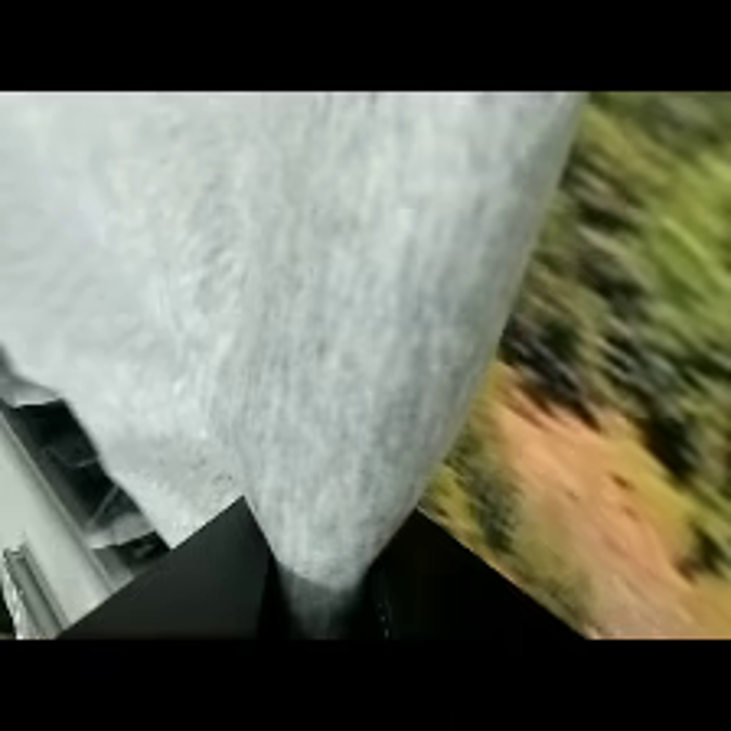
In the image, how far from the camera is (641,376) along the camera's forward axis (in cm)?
10.1

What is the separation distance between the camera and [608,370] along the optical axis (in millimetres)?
105

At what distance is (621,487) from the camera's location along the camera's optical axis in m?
0.108

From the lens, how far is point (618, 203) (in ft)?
0.320

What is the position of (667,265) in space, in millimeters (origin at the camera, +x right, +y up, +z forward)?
(44, 18, 94)

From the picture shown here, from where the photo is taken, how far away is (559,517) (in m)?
0.120

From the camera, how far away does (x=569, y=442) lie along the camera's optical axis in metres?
0.114

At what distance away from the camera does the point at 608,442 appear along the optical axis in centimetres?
10.8

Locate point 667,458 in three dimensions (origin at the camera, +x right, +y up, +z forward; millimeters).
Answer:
(47, -7, 101)

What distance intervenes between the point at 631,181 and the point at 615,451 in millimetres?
37

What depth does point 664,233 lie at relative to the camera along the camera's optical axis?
93mm

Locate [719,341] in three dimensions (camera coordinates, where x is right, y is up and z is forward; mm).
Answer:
(49, 8, 91)

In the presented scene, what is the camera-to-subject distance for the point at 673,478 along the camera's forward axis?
3.96 inches
